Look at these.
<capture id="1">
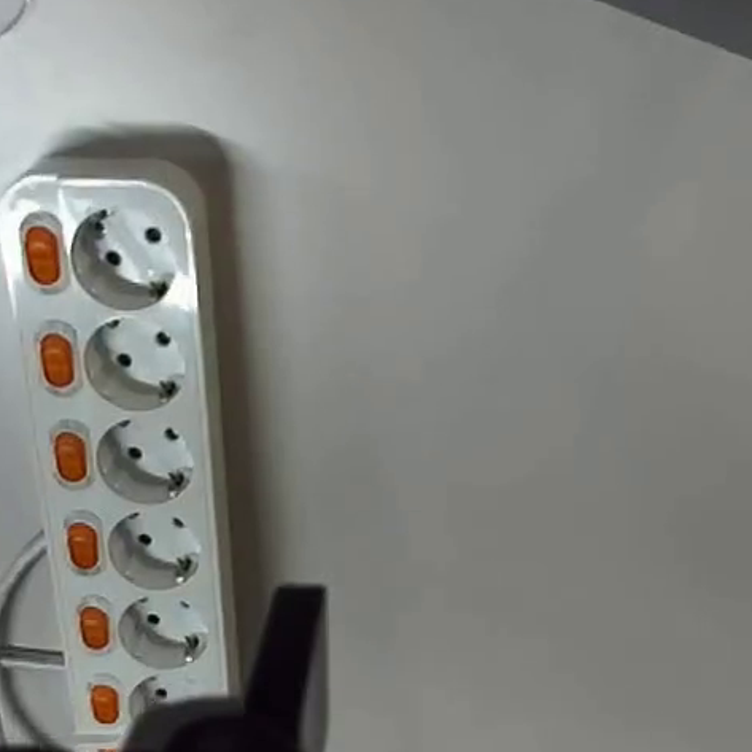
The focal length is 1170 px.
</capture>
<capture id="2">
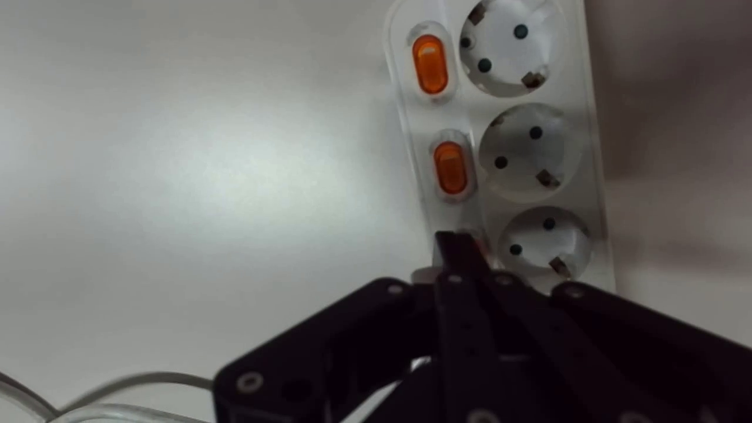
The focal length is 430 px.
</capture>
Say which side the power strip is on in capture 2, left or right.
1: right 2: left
1: right
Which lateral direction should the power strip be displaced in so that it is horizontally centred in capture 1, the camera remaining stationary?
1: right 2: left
1: right
